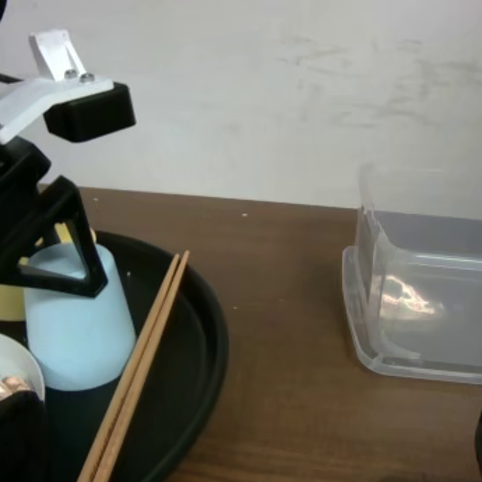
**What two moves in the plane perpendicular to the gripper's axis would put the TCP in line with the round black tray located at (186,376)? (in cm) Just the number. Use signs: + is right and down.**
[-5.4, 15.1]

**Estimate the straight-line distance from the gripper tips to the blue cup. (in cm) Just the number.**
23.9

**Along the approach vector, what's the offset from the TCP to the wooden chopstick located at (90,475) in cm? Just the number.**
10.3

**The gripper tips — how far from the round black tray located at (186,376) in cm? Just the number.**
24.9

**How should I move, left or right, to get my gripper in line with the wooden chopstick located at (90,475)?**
left

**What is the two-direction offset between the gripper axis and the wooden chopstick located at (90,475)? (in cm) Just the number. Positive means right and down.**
[-9.4, 14.7]

